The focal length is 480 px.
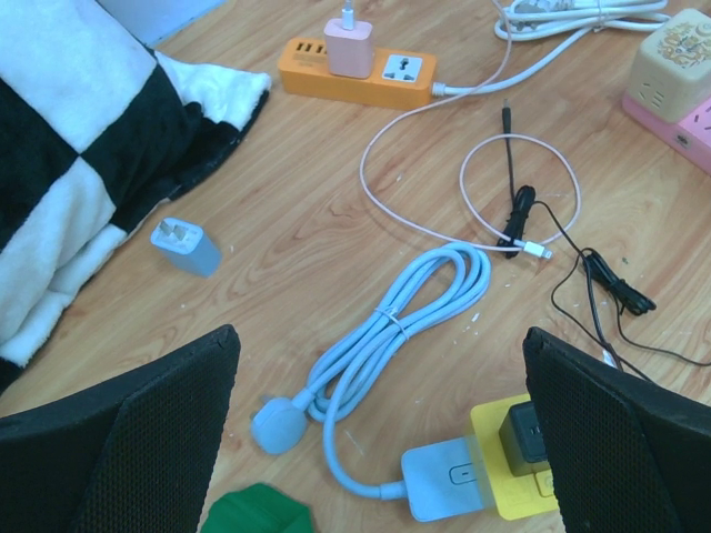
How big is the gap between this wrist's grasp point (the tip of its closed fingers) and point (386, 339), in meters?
0.201

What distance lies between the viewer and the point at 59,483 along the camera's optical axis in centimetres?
7.0

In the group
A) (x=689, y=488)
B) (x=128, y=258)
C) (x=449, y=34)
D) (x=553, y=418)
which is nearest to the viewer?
(x=689, y=488)

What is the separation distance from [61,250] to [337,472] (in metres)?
0.277

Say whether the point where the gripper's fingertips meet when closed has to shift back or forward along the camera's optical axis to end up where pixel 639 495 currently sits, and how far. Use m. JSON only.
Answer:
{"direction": "back", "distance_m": 0.072}

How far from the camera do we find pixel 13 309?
0.370m

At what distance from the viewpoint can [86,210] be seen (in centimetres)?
39.2

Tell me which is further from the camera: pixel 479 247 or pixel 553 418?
pixel 479 247

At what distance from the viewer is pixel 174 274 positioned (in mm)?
426

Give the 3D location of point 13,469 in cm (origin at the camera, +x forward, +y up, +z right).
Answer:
(6.1, -2.5, -4.3)

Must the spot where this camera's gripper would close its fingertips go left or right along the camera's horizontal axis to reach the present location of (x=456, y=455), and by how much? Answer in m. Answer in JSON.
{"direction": "right", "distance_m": 0.058}

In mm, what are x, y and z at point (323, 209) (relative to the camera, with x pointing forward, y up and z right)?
(439, 52, -28)

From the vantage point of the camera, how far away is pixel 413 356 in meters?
0.365

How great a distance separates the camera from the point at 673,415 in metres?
0.075

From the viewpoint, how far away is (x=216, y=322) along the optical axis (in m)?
0.400

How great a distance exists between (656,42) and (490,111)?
148 mm

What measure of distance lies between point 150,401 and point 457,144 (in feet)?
1.345

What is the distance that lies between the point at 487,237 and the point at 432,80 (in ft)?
0.565

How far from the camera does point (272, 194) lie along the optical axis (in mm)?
454

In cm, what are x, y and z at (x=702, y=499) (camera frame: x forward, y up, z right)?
(6.1, -3.1, 4.7)

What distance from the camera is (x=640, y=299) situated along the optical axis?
1.148 ft

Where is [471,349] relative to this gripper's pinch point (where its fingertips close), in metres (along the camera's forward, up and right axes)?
(0.213, -0.043, 0.082)

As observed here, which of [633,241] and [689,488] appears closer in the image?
[689,488]

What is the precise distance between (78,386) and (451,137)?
1.278 ft

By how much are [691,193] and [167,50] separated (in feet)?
1.873

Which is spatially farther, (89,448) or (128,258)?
(128,258)

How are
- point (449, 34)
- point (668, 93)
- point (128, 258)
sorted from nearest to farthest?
point (668, 93)
point (128, 258)
point (449, 34)
